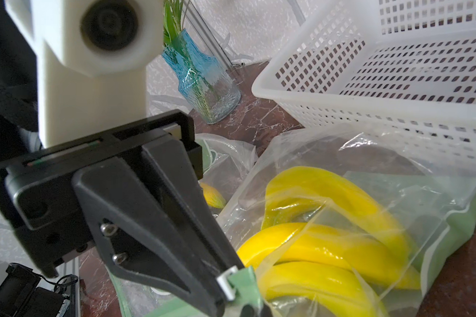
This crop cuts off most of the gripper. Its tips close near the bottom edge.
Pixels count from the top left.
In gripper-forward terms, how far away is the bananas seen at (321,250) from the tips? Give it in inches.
3.1
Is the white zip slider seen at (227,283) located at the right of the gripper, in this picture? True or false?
False
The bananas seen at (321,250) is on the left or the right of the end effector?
right
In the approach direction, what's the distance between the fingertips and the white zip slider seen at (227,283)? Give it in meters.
0.007
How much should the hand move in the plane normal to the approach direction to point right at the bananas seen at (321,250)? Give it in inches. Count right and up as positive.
(1.9, -1.6)
